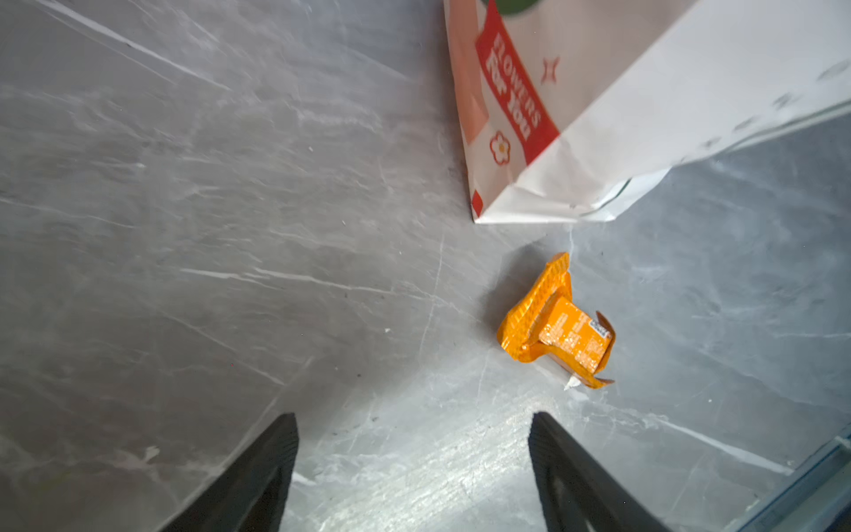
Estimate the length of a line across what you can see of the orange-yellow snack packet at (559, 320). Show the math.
True size ≈ 6.7 cm
Edge pixels: (526, 294), (608, 360)
Size in the image = √((608 - 526)² + (360 - 294)²) = 105 px
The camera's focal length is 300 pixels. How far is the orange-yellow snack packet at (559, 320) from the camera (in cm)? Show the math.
Depth = focal length × true size / size in the image = 300 × 6.7 / 105 = 19.1 cm
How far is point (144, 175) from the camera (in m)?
0.18
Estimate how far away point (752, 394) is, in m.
0.22
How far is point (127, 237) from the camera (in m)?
0.17
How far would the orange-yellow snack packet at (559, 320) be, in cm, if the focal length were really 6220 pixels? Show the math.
Depth = focal length × true size / size in the image = 6220 × 6.7 / 105 = 396.9 cm
